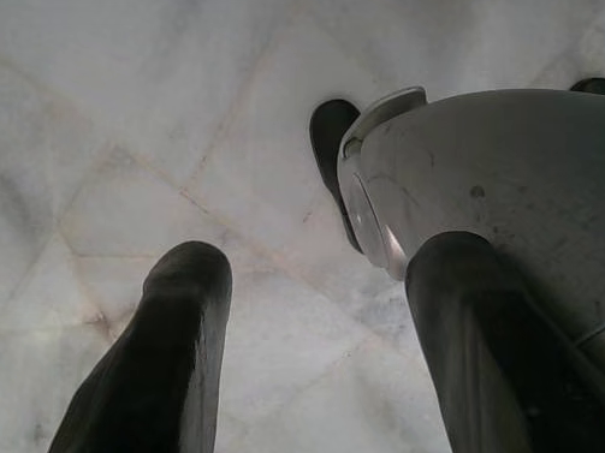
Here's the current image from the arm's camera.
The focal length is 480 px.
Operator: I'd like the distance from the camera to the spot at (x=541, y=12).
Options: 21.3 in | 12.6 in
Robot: 21.3 in
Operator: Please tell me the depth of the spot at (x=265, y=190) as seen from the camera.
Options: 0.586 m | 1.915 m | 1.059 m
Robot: 0.586 m
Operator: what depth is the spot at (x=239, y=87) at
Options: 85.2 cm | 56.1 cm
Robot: 56.1 cm
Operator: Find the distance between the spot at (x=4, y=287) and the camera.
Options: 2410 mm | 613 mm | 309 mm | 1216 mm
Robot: 613 mm
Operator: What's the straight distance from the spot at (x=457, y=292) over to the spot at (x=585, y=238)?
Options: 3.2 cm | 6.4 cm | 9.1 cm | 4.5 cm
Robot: 3.2 cm
